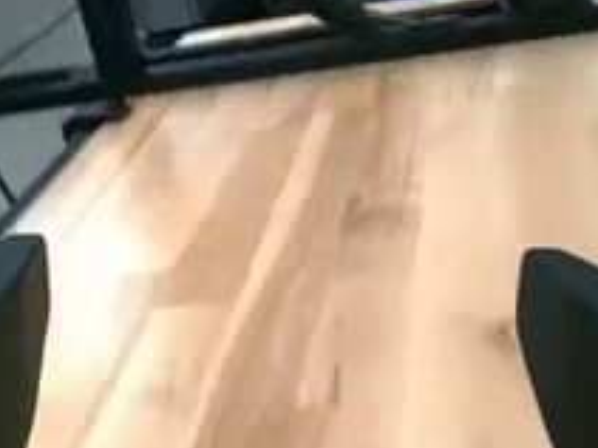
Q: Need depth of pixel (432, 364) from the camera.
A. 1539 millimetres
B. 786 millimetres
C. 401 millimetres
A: C
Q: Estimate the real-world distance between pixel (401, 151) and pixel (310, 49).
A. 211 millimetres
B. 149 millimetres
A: A
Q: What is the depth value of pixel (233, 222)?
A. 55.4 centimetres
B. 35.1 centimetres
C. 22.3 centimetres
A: A
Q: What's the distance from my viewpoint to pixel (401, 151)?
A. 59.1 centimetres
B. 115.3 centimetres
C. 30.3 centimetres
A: A
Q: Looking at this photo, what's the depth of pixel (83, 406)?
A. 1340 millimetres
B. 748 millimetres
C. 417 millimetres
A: C
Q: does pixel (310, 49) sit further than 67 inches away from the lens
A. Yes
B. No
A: B
